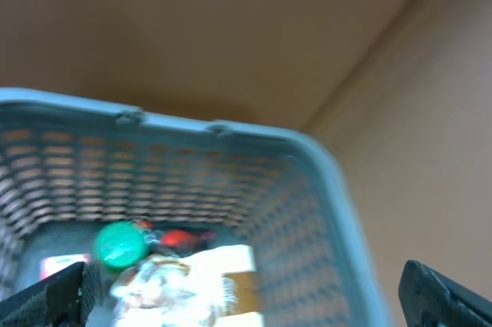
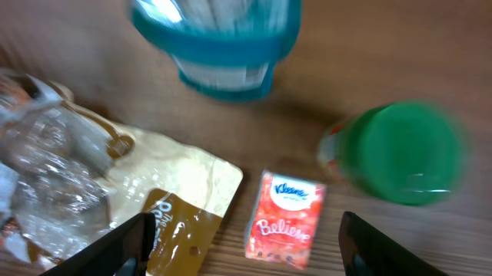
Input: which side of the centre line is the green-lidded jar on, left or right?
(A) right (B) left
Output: A
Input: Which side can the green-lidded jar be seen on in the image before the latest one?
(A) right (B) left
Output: B
